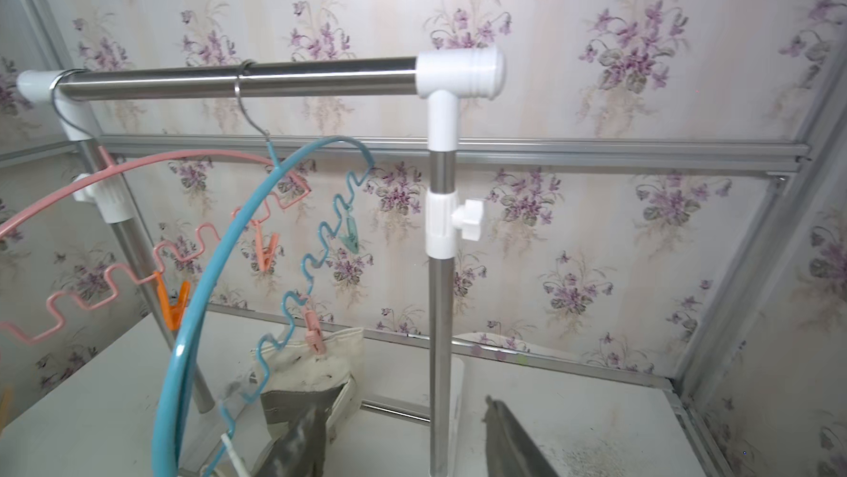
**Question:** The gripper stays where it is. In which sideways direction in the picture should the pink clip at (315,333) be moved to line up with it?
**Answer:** Right

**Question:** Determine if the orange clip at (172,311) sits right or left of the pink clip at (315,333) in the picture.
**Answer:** Left

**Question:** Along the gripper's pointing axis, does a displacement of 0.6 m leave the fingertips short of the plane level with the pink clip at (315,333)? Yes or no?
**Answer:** No

